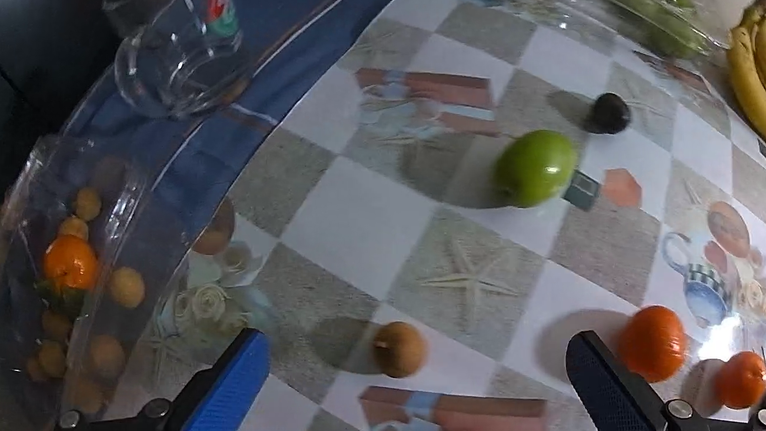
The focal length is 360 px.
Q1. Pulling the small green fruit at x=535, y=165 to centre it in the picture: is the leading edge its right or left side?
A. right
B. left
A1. B

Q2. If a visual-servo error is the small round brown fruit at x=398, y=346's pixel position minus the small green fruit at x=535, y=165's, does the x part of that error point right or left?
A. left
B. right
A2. A

